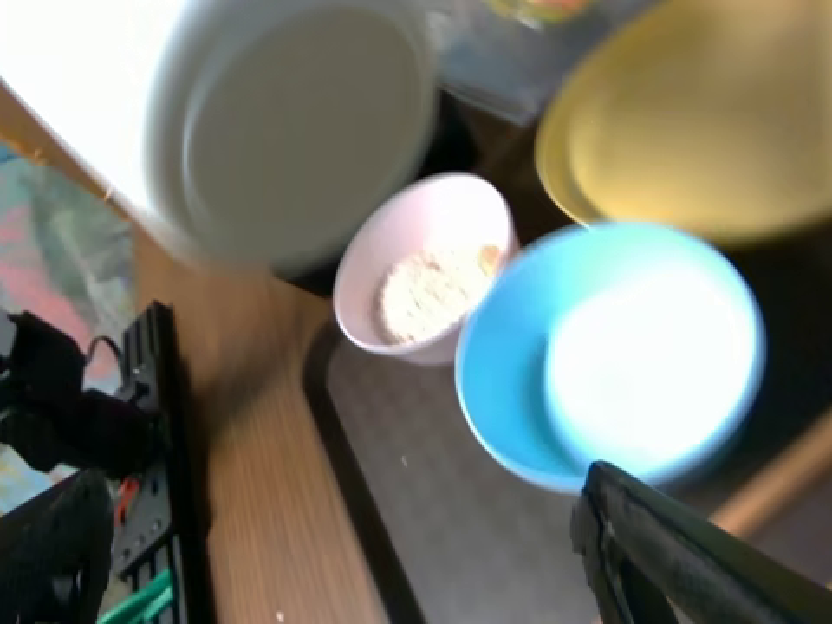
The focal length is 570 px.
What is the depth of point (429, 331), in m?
0.34
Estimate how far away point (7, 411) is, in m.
0.39
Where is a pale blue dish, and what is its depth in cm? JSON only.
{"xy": [585, 260], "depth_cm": 26.5}
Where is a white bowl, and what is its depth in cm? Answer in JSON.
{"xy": [446, 214], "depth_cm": 35.7}
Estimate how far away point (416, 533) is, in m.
0.30
